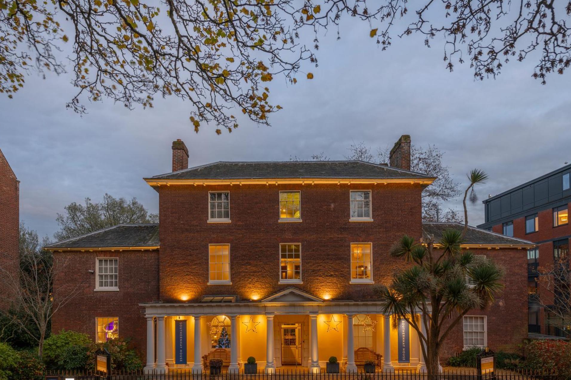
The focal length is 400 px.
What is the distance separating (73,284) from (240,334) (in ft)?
29.1

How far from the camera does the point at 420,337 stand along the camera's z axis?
1524 centimetres

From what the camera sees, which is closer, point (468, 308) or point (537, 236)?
point (468, 308)

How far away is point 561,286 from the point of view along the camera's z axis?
96.5ft

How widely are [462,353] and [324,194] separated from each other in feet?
35.1

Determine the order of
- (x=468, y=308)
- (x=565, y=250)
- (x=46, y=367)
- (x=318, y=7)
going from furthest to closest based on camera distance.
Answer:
(x=565, y=250)
(x=46, y=367)
(x=468, y=308)
(x=318, y=7)

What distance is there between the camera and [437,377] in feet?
45.3

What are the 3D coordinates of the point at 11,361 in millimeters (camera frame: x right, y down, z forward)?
(-10420, 6554, 15265)

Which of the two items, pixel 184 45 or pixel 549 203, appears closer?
pixel 184 45

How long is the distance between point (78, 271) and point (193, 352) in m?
7.20

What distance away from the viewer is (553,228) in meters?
32.9

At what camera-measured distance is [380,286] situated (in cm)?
1561

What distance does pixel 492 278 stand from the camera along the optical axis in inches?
508

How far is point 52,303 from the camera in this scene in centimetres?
1903

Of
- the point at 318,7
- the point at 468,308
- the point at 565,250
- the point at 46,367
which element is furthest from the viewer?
the point at 565,250

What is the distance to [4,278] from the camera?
20431 millimetres

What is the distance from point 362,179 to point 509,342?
11.4m

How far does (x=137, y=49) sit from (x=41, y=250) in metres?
28.1

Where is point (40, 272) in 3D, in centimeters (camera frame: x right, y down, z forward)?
(-1356, 458, 2223)

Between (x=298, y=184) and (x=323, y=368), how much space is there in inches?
359

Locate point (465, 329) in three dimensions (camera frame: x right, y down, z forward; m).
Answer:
(9.35, 7.24, 20.88)

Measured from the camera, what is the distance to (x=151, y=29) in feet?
20.9
